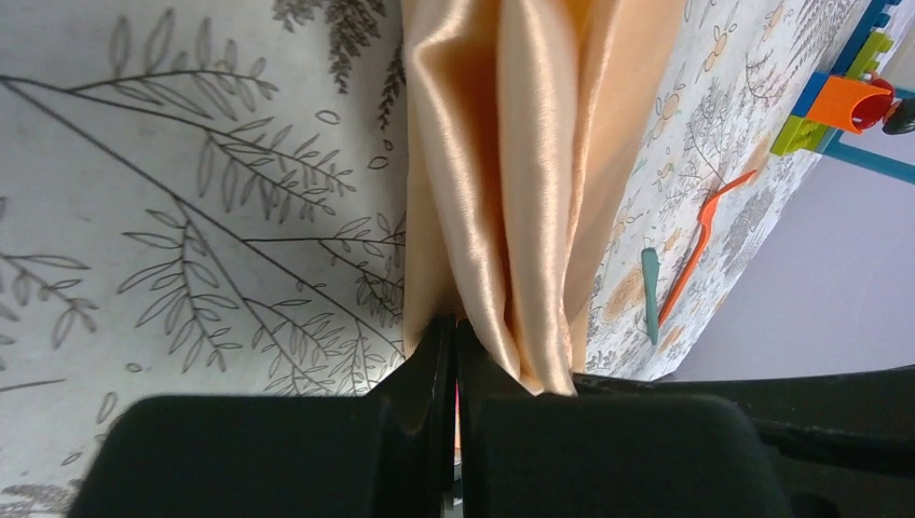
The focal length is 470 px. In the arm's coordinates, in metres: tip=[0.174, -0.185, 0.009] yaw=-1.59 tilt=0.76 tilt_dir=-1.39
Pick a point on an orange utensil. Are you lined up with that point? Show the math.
Orange utensil: at (707, 213)
Going straight down, the gripper lands at: (442, 313)
Error right in the image ≈ 0.240 m
Error up in the image ≈ -0.075 m (as if seen from straight overhead; perspective puts the point's pixel above the landing spot)
Image right, in the arm's axes = (cos(yaw), sin(yaw)) = (cos(-1.59), sin(-1.59)) = (-0.019, -1.000)
Image up, in the arm's axes = (-sin(yaw), cos(yaw)) = (1.000, -0.019)
Move = error right × image right + error up × image up = 0.240 × (-0.019, -1.000) + (-0.075) × (1.000, -0.019) = (-0.080, -0.239) m
New position = tip + move = (0.174, -0.185) + (-0.080, -0.239) = (0.094, -0.424) m
Distance to move = √((-0.080)² + (-0.239)²) = 0.252 m
Lined up (within 0.02 m)? 0.252 ≥ 0.02, so no
